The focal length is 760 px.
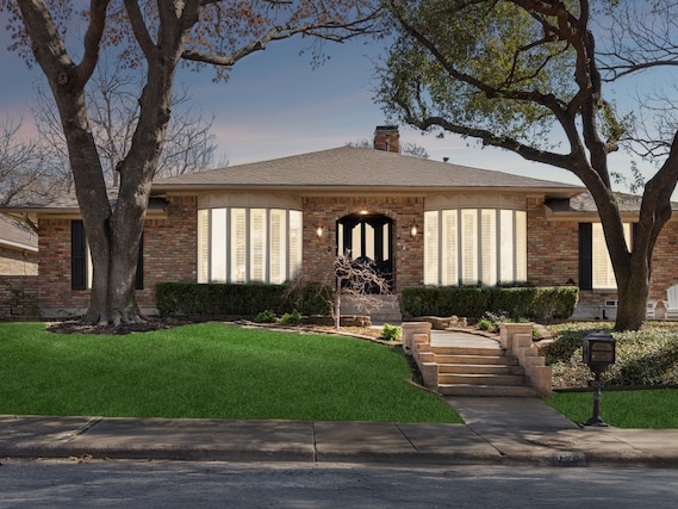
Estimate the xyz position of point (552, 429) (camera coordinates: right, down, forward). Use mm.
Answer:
(2877, 2363, 10211)

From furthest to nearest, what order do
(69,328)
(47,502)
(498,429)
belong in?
(69,328) → (498,429) → (47,502)

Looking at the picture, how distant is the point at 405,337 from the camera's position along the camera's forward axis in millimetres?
15133

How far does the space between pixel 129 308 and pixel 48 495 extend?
10211 millimetres

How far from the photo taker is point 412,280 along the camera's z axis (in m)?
23.1

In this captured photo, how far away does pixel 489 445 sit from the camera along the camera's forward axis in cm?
902

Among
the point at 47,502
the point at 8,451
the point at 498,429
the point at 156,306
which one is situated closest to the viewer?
the point at 47,502

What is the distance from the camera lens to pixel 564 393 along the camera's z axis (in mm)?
13036

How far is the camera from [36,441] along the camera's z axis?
28.5ft

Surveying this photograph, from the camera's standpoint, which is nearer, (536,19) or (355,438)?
(355,438)

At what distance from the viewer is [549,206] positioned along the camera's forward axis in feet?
75.4

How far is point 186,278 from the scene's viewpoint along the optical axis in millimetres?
23158

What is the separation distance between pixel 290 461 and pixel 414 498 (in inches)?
89.4

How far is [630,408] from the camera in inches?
456

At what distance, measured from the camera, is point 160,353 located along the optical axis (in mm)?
13478

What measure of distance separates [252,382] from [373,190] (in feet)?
37.2

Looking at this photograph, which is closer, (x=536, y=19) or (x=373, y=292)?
(x=536, y=19)

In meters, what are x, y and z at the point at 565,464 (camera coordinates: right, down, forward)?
(2.55, 2.36, 8.52)

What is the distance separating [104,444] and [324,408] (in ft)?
10.8

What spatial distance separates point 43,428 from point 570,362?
949cm

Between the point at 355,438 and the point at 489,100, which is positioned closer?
the point at 355,438

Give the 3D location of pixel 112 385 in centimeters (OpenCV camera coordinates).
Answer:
(-344, 199, 1162)

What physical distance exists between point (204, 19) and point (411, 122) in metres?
8.34
